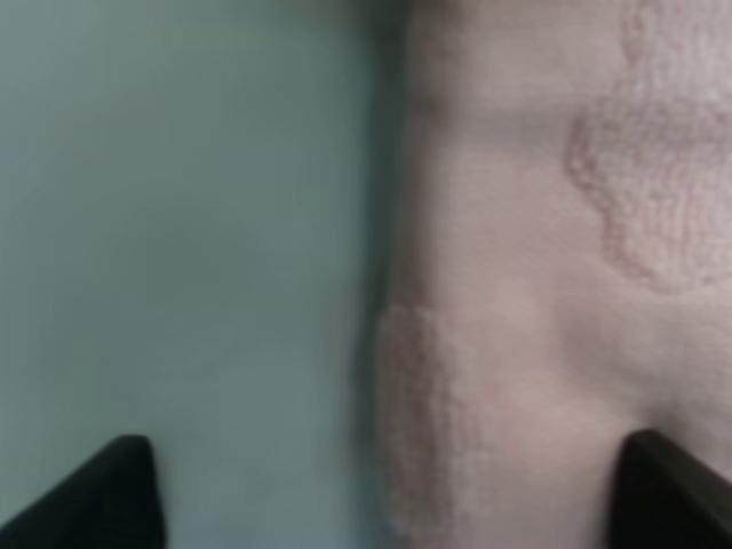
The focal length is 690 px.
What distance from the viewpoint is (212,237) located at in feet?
0.344

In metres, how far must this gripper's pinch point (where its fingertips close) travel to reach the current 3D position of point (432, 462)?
0.020

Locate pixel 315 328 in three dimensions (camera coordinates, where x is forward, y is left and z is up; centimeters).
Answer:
(10.8, 0.8, -0.8)

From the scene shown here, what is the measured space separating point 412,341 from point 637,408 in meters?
0.035

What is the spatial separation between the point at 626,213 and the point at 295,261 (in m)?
0.048

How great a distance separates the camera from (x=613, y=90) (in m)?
0.087

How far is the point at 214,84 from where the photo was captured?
0.099m

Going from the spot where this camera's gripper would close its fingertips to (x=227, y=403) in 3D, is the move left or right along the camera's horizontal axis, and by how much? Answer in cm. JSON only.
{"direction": "left", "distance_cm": 2.7}

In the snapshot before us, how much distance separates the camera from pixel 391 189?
102mm

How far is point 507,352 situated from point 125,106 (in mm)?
65

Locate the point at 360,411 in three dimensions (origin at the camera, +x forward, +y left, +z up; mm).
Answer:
(113, 0, -22)

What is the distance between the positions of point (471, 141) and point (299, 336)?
4.1 centimetres

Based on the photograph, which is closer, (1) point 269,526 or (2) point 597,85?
(2) point 597,85

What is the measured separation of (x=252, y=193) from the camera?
0.103 m

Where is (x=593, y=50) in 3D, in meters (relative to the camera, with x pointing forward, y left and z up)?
(0.086, -0.028, 0.028)

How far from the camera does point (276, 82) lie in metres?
0.099

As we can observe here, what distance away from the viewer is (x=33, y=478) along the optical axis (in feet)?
0.382

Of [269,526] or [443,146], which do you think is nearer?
[443,146]

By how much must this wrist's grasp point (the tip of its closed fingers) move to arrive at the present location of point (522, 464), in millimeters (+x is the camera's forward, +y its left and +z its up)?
(-19, -18, 4)

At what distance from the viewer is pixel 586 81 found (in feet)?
0.284

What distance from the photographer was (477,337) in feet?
0.313

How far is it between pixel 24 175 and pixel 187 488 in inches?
2.22

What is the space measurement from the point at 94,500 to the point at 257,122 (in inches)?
2.23
